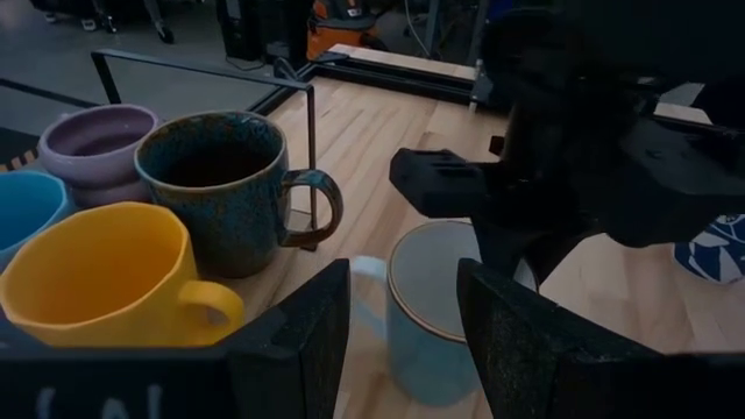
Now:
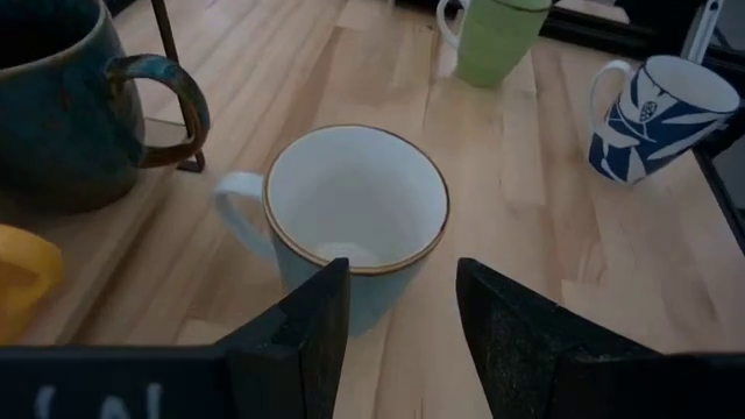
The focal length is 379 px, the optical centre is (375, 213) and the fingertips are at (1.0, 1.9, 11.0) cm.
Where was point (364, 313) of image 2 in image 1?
[452, 384]
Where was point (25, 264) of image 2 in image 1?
[224, 309]
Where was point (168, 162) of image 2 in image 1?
[304, 244]
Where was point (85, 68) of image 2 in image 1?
[271, 179]
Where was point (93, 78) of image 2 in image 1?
[274, 185]
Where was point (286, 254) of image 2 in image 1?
[399, 318]
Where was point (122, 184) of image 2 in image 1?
[267, 259]
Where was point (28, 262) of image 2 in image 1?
[222, 308]
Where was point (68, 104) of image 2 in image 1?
[257, 203]
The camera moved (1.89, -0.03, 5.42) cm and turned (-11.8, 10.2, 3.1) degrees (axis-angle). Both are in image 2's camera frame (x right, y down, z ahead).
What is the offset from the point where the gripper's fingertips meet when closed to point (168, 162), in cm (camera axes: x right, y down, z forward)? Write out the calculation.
Same point in image 1: (304, 244)
Lens distortion: small
With the camera's turn undone = (304, 244) rotated by (11.8, -10.2, -3.1) degrees = (230, 171)
Shift in x = 230 - 168 = 62 px
Pixels from centre = 230 - 375 = -145 px
Depth = (focal length × move right - pixels from centre × move ahead) / shift = (379 × 1.89 - (-145) × 5.42) / 62 = (716.31 - (-785.9)) / 62 = 1502.21 / 62 = 24.2 cm
Right of the camera ≈ -13.4 cm
Down from the camera ≈ -3.3 cm
Offset = (right, down, depth) - fingertips = (-13.4, -3.3, 24.2) - (1.0, 1.9, 11.0) = (-14.4, -5.2, 13.2) cm
Between the fingers? no
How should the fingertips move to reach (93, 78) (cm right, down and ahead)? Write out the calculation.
Same point in image 1: (274, 185)
Lens distortion: small
With the camera's turn undone = (274, 185) rotated by (11.8, -10.2, -3.1) degrees = (188, 107)
Shift in x = 188 - 93 = 95 px
Pixels from centre = 188 - 375 = -187 px
Depth = (focal length × move right - pixels from centre × move ahead) / shift = (379 × 1.89 - (-187) × 5.42) / 95 = (716.31 - (-1013.54)) / 95 = 1729.85 / 95 = 18.2 cm
Right of the camera ≈ -13.7 cm
Down from the camera ≈ -6.6 cm
Offset = (right, down, depth) - fingertips = (-13.7, -6.6, 18.2) - (1.0, 1.9, 11.0) = (-14.7, -8.5, 7.2) cm
Between the fingers? no
